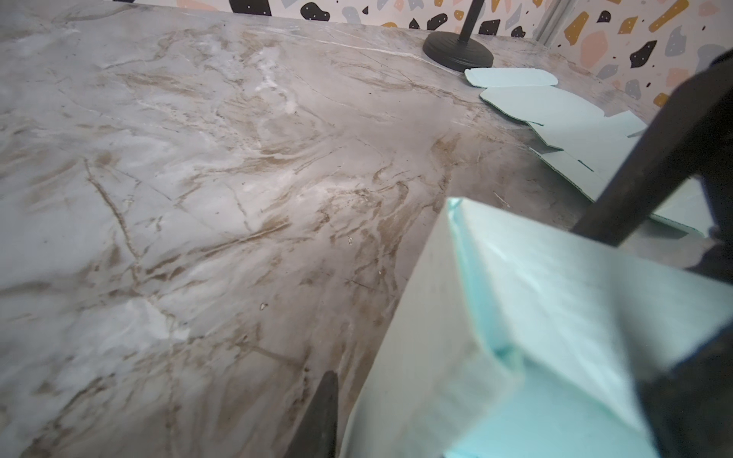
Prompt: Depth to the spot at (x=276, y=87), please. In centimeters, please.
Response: 26.4 cm.

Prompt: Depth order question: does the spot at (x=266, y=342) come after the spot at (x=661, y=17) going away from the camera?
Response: No.

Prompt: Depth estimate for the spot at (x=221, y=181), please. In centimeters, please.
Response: 17.8 cm.

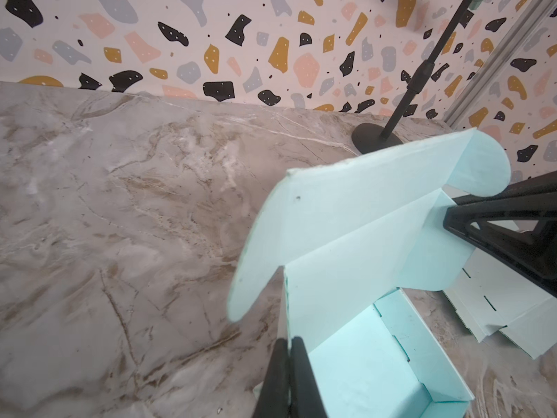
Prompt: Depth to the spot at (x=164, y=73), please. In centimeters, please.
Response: 41.4 cm.

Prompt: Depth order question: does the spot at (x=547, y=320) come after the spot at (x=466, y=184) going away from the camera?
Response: Yes.

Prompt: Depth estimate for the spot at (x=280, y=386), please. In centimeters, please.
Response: 6.7 cm.

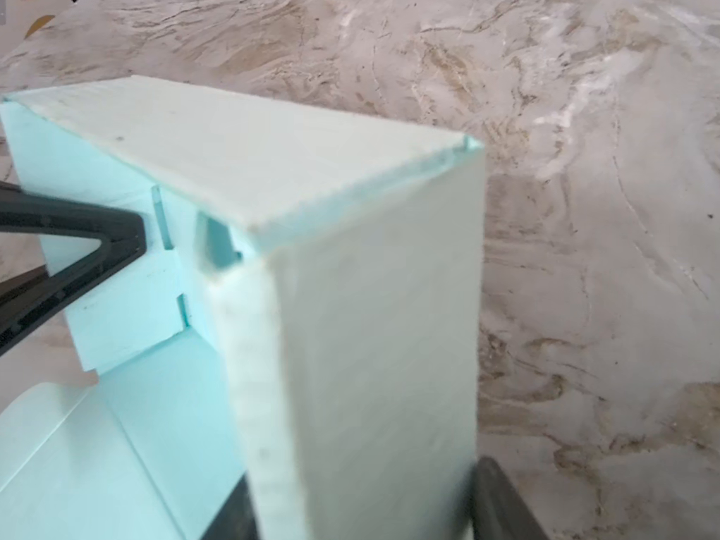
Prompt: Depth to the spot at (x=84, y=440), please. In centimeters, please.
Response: 18.0 cm.

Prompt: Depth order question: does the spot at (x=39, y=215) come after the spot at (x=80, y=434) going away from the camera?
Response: No.

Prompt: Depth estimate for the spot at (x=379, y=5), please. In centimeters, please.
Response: 40.2 cm.

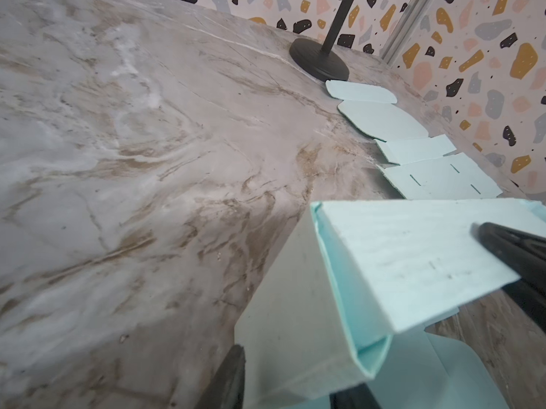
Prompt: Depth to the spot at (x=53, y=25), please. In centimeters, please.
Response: 24.9 cm.

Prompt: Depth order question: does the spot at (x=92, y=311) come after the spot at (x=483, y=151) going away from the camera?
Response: No.

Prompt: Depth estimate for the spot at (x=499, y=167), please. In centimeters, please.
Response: 56.5 cm.

